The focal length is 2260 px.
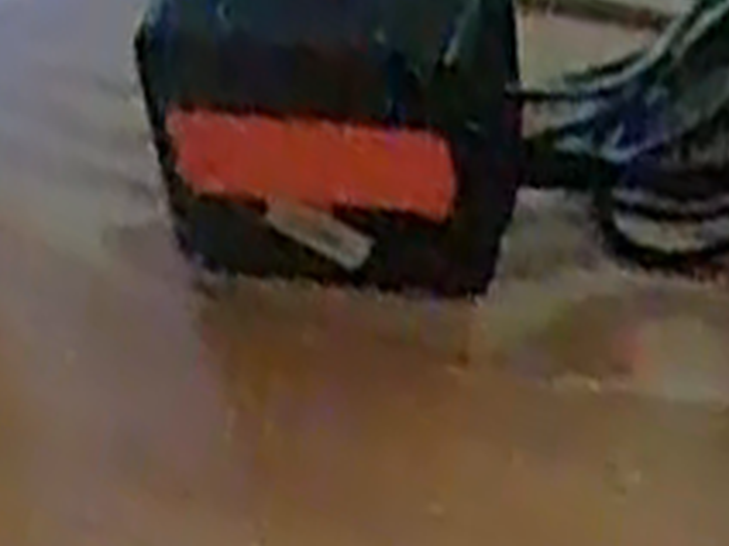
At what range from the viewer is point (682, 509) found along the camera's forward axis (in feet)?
1.627

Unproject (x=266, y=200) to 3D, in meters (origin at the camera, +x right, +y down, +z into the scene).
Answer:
(-0.023, -0.017, 0.541)

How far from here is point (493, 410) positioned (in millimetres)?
513

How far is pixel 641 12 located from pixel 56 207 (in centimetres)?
16.3

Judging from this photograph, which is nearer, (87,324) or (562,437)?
(562,437)

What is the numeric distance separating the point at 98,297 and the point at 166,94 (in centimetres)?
5.9

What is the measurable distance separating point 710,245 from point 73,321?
6.24 inches

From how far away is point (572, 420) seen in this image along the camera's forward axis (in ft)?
1.662

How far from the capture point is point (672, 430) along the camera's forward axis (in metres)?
0.498

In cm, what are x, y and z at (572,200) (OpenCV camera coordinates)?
(4.9, -1.7, 53.5)

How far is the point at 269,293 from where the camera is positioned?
54.6 cm

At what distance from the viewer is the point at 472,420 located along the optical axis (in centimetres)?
51.5

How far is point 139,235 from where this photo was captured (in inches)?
22.16

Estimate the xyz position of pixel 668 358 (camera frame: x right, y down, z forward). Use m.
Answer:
(0.069, 0.019, 0.508)

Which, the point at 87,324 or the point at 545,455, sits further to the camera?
the point at 87,324

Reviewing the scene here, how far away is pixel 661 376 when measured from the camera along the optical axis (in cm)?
50.5

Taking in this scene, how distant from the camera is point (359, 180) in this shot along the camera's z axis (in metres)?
0.519

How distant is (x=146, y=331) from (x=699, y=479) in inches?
5.71

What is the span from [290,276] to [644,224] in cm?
8.5

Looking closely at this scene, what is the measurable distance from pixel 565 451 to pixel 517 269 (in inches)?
1.88
